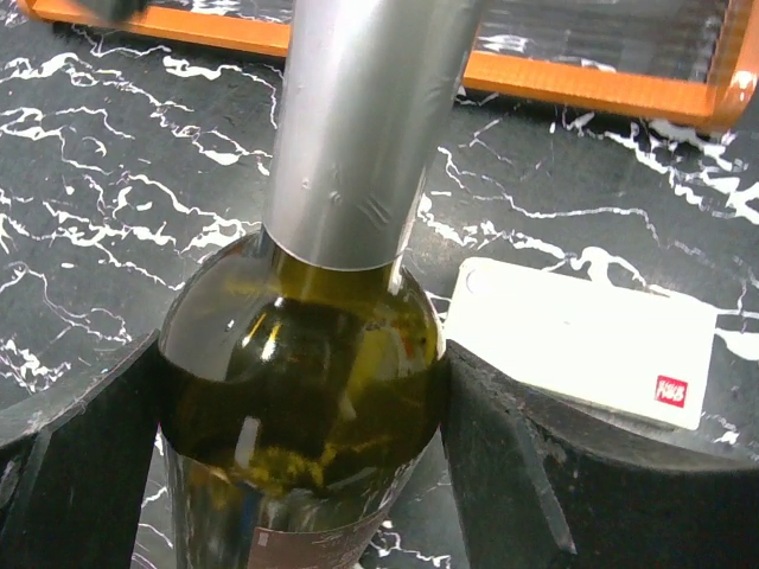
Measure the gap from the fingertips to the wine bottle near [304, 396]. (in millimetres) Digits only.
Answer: 49
